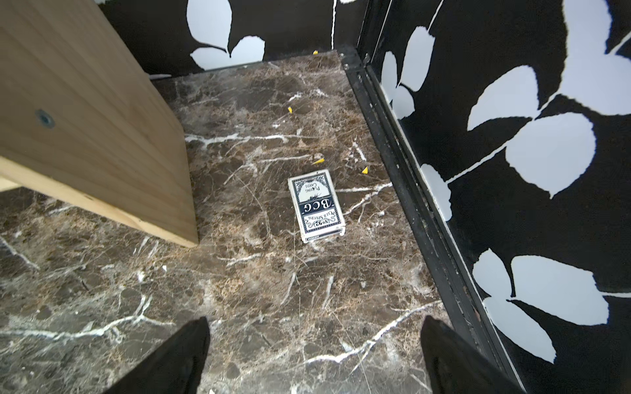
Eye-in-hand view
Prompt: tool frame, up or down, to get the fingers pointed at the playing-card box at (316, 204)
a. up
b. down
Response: b

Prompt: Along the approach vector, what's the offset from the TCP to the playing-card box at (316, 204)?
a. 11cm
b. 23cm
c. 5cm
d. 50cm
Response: b

